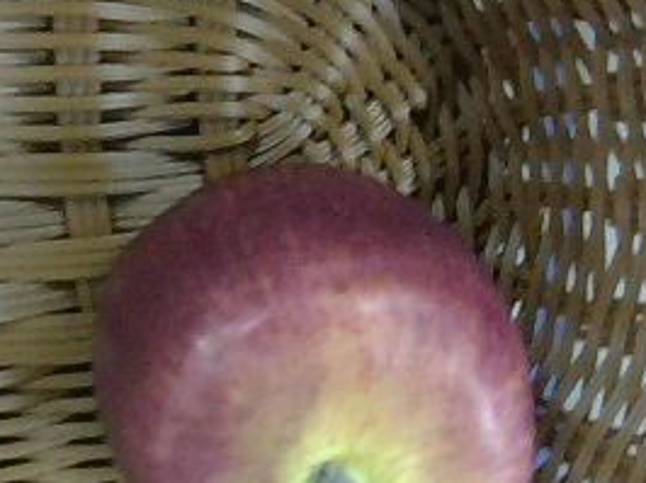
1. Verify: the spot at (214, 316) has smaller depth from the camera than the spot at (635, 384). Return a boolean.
true
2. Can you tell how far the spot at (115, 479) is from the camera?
about 24.2 cm
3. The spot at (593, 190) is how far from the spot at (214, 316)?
about 9.5 cm
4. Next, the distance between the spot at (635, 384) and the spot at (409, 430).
about 7.3 cm
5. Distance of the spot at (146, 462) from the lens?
about 17.9 cm
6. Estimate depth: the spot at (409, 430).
about 17.8 cm
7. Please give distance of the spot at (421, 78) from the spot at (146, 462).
about 10.7 cm
